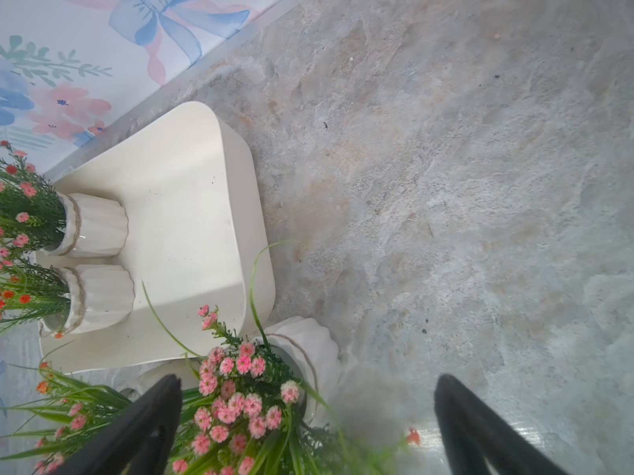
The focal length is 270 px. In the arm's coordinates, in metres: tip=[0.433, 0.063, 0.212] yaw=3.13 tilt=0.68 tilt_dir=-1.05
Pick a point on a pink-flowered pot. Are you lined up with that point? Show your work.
Pink-flowered pot: at (92, 224)
Spot straight below the gripper: (386, 309)
Error right in the picture ≈ -0.399 m
Error up in the picture ≈ 0.095 m
Picture right, in the arm's axes = (cos(yaw), sin(yaw)) = (cos(3.13), sin(3.13)) = (-1.000, 0.012)
Picture up, in the arm's axes = (-sin(yaw), cos(yaw)) = (-0.012, -1.000)
Move = error right * picture right + error up * picture up = -0.399 * (-1.000, 0.012) + 0.095 * (-0.012, -1.000) = (0.398, -0.100) m
New position = tip + move = (0.433, 0.063) + (0.398, -0.100) = (0.831, -0.037) m
Distance to move = sqrt(0.398^2 + (-0.100)^2) = 0.410 m
Lined up (within 0.02 m)? 0.410 >= 0.02, so no
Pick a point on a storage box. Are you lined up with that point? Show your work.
Storage box: at (179, 197)
Spot straight below the gripper: (386, 309)
Error right in the picture ≈ -0.296 m
Error up in the picture ≈ 0.137 m
Picture right, in the arm's axes = (cos(yaw), sin(yaw)) = (cos(3.13), sin(3.13)) = (-1.000, 0.012)
Picture up, in the arm's axes = (-sin(yaw), cos(yaw)) = (-0.012, -1.000)
Move = error right * picture right + error up * picture up = -0.296 * (-1.000, 0.012) + 0.137 * (-0.012, -1.000) = (0.294, -0.141) m
New position = tip + move = (0.433, 0.063) + (0.294, -0.141) = (0.727, -0.078) m
Distance to move = sqrt(0.294^2 + (-0.141)^2) = 0.326 m
Lined up (within 0.02 m)? 0.326 >= 0.02, so no
